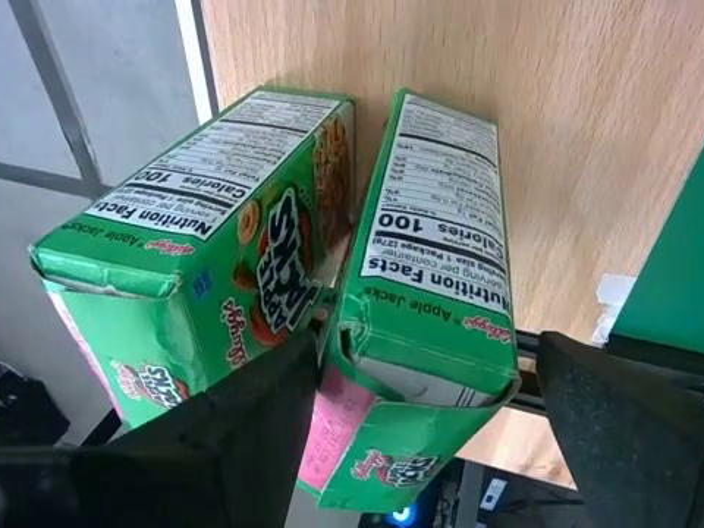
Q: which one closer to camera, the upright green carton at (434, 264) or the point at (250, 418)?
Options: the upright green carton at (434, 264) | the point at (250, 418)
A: the point at (250, 418)
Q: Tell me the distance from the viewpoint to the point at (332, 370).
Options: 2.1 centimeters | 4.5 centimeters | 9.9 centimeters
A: 9.9 centimeters
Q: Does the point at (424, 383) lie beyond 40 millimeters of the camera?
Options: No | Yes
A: Yes
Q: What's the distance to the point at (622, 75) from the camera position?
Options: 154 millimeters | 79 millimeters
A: 154 millimeters
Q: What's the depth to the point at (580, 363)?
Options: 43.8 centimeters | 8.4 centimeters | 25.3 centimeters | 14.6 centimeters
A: 8.4 centimeters
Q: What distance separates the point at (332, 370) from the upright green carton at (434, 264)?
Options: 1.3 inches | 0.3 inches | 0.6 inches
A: 1.3 inches
